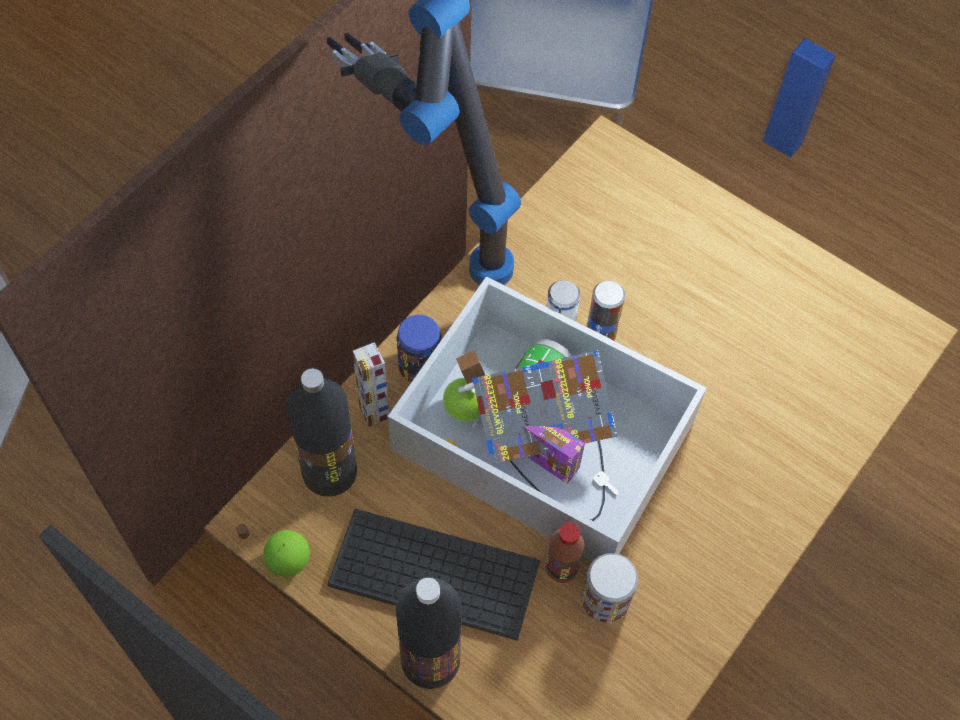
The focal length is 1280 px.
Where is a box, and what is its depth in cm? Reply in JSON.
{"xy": [371, 384], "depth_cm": 198.0}
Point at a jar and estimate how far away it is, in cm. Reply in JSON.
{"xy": [416, 344], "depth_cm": 204.4}
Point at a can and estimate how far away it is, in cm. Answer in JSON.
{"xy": [606, 308], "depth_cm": 206.8}
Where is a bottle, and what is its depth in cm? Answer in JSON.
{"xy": [322, 434], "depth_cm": 184.2}
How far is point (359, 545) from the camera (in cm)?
198.0
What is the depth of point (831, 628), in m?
2.785
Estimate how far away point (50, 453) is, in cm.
294.7
